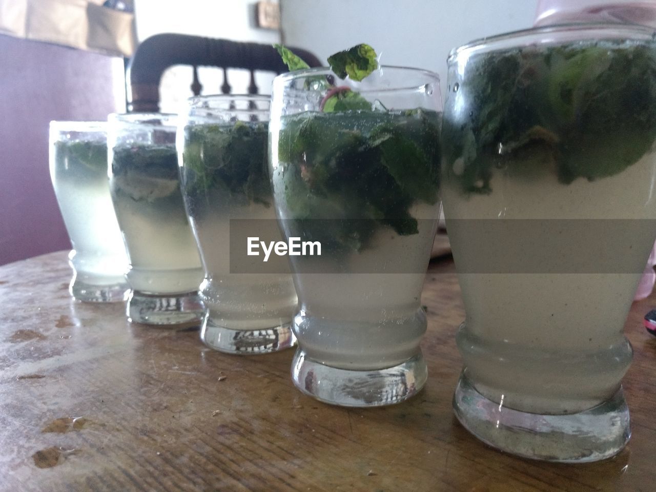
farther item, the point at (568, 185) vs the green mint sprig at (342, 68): the green mint sprig at (342, 68)
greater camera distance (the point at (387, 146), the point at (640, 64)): the point at (387, 146)
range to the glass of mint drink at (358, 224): 27.9 centimeters
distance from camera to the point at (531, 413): 25.1 centimeters
